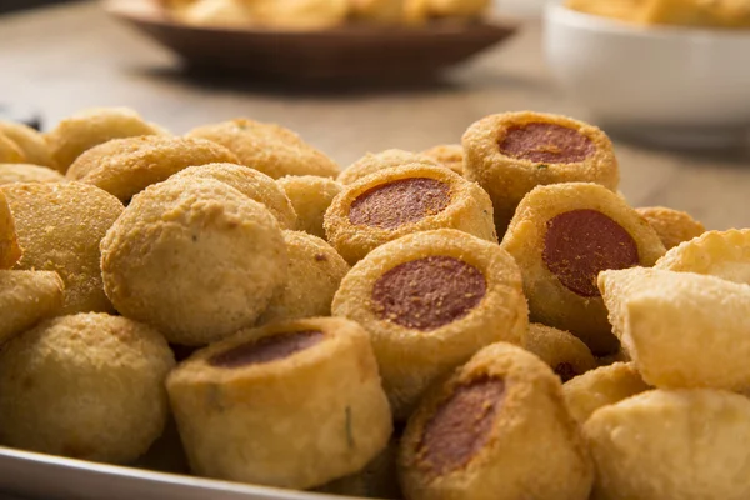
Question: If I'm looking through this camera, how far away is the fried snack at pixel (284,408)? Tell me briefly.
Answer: The range from the camera to the fried snack at pixel (284,408) is 28.3 cm.

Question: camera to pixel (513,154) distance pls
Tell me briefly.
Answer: Relative to the camera, pixel (513,154) sits at a depth of 37.7 cm.

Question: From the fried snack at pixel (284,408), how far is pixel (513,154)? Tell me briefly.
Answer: As the crow flies, the fried snack at pixel (284,408) to pixel (513,154) is 11.7 cm.

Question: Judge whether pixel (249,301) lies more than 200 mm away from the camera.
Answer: yes

